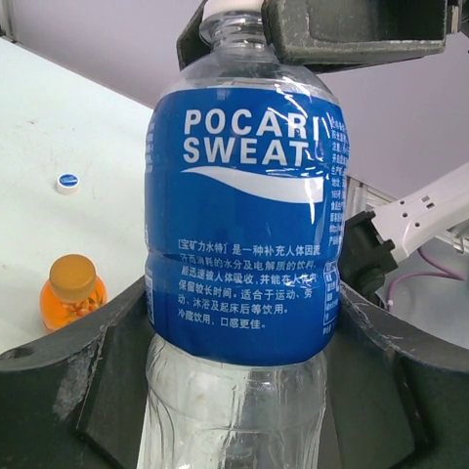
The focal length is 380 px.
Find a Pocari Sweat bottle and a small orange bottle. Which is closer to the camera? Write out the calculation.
Pocari Sweat bottle: pixel (248, 147), depth: about 9.4 cm
Small orange bottle: pixel (72, 292), depth: about 34.5 cm
Compare the depths: 9.4 < 34.5
Closer to the camera: Pocari Sweat bottle
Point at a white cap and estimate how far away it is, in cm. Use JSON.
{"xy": [68, 183], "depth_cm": 54.3}
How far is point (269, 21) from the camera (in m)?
0.10
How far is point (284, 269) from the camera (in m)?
0.10
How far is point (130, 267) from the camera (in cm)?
50.5
